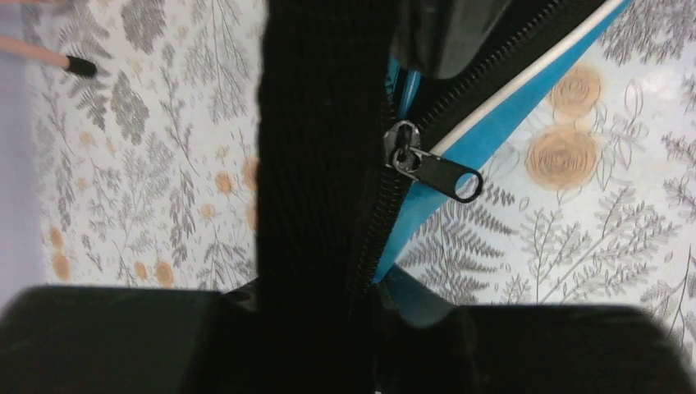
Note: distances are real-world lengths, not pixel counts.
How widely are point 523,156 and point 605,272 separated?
90 mm

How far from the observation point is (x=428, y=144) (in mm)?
93

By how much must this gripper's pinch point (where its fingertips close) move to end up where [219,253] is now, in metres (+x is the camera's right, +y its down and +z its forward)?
(-0.128, 0.034, 0.203)

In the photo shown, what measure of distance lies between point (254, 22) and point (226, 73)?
5.0 cm

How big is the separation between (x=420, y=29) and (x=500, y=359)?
0.165 ft

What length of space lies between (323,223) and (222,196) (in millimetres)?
293

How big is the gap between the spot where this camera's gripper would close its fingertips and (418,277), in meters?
0.14

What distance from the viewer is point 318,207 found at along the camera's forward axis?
0.226ft

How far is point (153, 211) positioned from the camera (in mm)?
381

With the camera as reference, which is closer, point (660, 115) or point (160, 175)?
point (660, 115)

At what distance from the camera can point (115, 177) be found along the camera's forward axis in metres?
0.40

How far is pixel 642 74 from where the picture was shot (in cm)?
19.9

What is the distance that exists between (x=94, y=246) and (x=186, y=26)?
0.30m

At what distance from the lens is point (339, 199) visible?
0.07 metres

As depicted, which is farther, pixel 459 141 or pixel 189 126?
pixel 189 126

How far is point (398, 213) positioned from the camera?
0.317 ft

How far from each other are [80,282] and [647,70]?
24.12 inches

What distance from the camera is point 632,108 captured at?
203 mm

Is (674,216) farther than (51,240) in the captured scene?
No

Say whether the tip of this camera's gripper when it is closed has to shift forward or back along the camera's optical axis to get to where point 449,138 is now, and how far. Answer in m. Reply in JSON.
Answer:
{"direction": "back", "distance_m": 0.056}

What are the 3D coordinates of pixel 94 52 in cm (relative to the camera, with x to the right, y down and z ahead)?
(-27.6, -16.0, 37.7)

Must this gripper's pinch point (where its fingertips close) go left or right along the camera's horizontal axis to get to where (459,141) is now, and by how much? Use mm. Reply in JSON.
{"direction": "right", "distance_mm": 32}

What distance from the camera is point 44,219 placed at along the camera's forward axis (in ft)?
1.54

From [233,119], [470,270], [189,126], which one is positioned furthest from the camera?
[189,126]

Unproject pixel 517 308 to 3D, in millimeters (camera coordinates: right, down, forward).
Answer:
(16, 10, 34)

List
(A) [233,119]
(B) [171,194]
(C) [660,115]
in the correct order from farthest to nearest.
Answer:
(B) [171,194]
(A) [233,119]
(C) [660,115]

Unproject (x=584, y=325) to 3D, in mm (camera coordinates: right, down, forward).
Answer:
(22, 12, 33)
